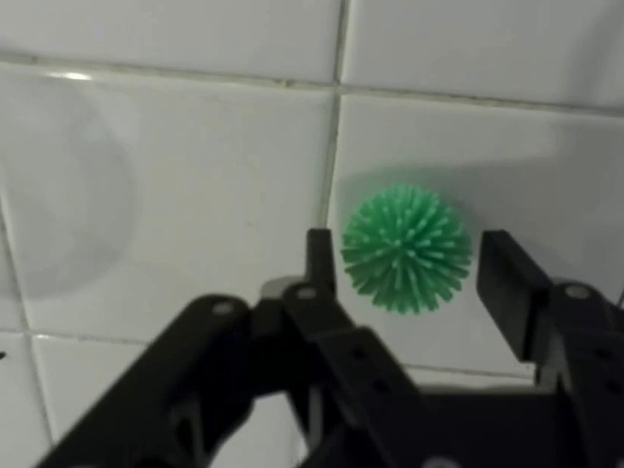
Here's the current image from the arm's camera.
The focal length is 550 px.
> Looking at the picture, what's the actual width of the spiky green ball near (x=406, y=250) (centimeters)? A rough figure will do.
4 centimeters
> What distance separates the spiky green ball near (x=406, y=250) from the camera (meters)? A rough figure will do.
0.16 meters
